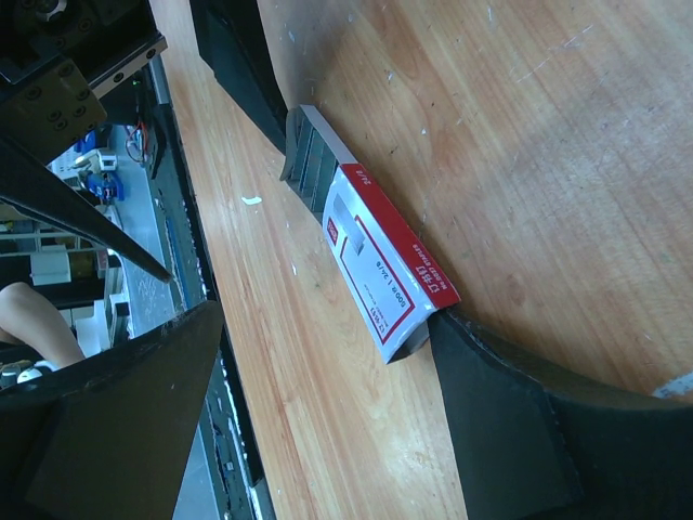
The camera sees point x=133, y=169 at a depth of 661 millimeters.
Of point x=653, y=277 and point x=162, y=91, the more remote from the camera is point x=162, y=91.
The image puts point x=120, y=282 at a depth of 898 millimeters.
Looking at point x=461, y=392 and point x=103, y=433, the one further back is point x=461, y=392.
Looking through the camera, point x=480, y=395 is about 100 millimeters away.
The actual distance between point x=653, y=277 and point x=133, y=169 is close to 708 millimeters.
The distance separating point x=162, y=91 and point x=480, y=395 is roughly 492 millimeters.
